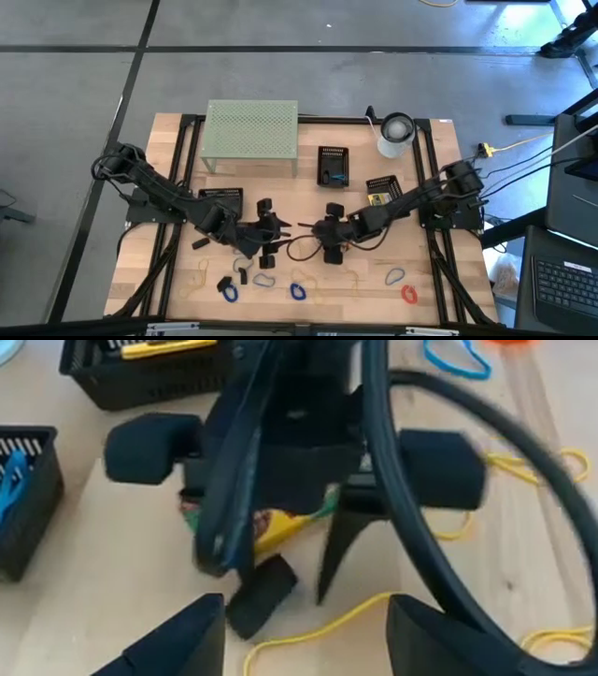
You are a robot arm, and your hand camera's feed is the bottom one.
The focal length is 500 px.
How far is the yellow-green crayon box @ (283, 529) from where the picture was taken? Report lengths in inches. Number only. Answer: 13.0
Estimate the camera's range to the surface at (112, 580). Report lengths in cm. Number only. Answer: 32.4
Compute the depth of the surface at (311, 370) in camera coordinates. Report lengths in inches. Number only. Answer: 8.6
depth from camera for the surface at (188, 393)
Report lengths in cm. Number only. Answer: 43.2
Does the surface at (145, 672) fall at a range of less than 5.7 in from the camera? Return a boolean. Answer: True
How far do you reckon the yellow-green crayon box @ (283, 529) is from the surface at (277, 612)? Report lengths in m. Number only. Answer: 0.056
